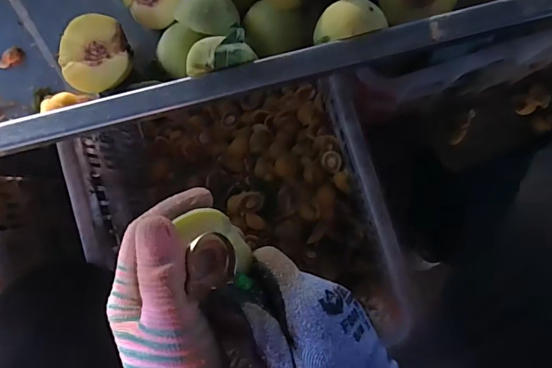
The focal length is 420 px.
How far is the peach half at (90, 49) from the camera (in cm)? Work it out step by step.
Edges: (93, 12), (93, 95)
Actual size ≈ 7.3 cm
Size in pixels = 95 − 12 = 83 px
Distance = focal length × actual size / size in pixels = 420 × 7.3 / 83 = 36.9 cm
